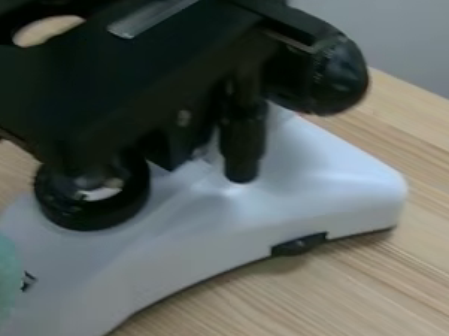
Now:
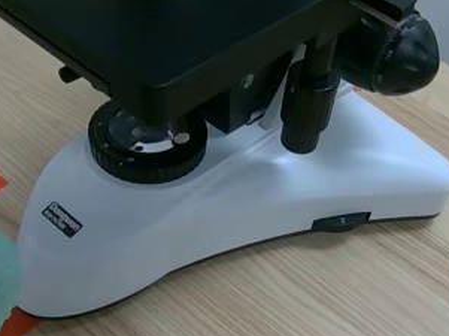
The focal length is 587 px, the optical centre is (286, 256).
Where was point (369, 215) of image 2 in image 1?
[325, 235]
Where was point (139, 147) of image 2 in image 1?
[83, 195]
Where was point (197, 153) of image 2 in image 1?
[141, 194]
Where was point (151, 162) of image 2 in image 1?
[96, 208]
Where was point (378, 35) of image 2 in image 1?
[305, 59]
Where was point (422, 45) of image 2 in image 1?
[350, 65]
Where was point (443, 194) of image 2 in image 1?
[398, 206]
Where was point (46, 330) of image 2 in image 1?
out of view
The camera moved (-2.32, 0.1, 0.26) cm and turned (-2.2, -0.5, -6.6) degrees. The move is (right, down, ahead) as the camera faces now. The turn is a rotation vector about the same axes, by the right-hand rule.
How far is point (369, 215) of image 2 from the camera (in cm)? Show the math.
Same point in image 1: (325, 235)
Lens distortion: small
Corrected for the turn = (325, 235) rotated by (2.2, 0.5, 6.6) degrees = (334, 217)
Shift in x = 334 - 369 = -35 px
Pixels from centre = 334 - 286 = 48 px
Depth = (focal length * move right - pixels from centre * move ahead) / shift = (587 * (-2.32) - 48 * 0.26) / (-35) = (-1361.84 - 12.48) / (-35) = -1374.32 / (-35) = 39.3 cm
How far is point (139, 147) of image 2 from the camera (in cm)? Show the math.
Same point in image 1: (83, 195)
Lens distortion: small
Corrected for the turn = (83, 195) rotated by (2.2, 0.5, 6.6) degrees = (97, 150)
Shift in x = 97 - 139 = -42 px
Pixels from centre = 97 - 286 = -189 px
Depth = (focal length * move right - pixels from centre * move ahead) / shift = (587 * (-2.32) - (-189) * 0.26) / (-42) = (-1361.84 - (-49.14)) / (-42) = -1312.7 / (-42) = 31.3 cm
